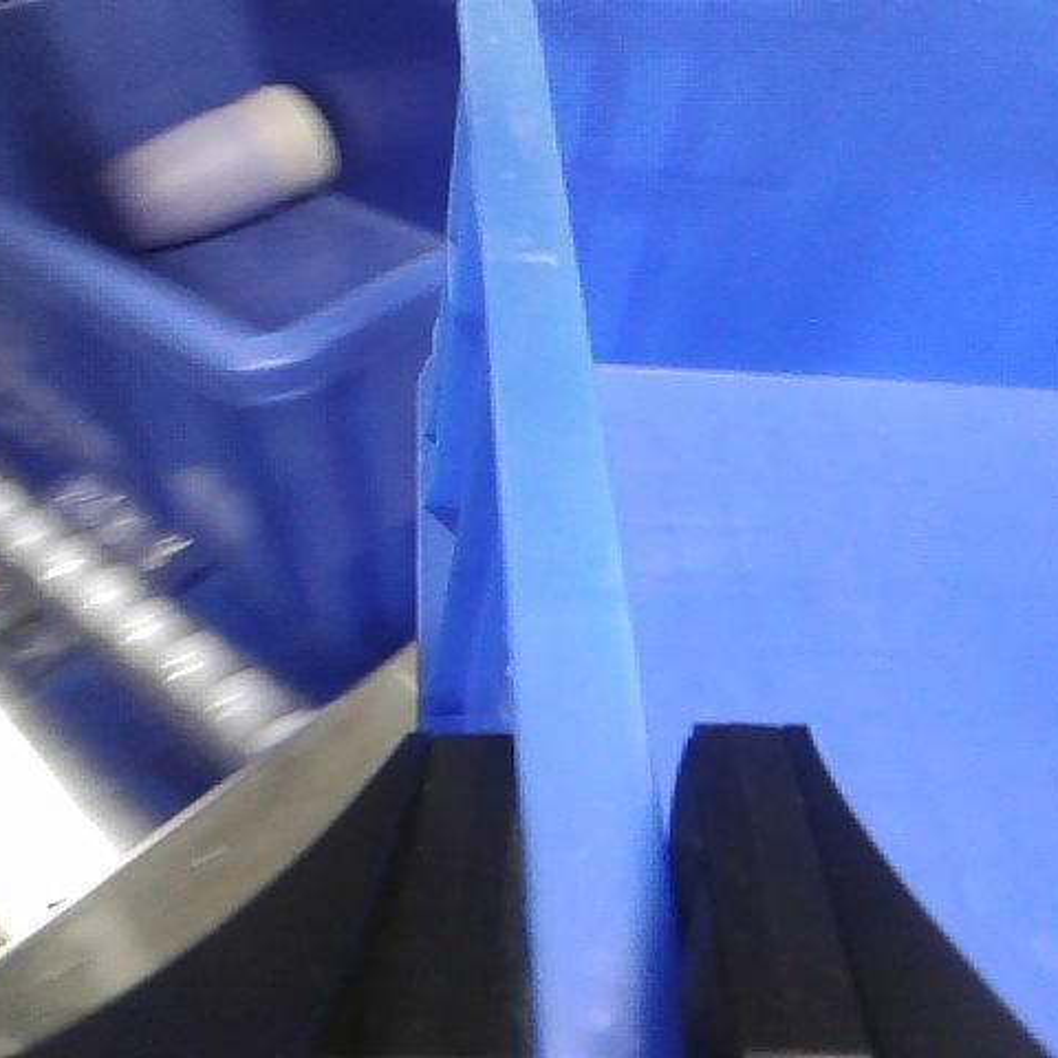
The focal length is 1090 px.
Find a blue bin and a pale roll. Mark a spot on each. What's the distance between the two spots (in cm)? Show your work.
Blue bin: at (920, 640), depth ≈ 32.2 cm
Pale roll: at (225, 162), depth ≈ 70.1 cm
Difference in the image plane ≈ 41.2 cm
Depth difference = 70.1 − 32.2 = 37.9 cm
Total distance = √(difference in the image plane² + depth difference²) = √(41.2² + 37.9²) = 56.0 cm
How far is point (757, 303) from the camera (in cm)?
33.6
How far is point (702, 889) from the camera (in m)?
0.086
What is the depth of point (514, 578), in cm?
10.5
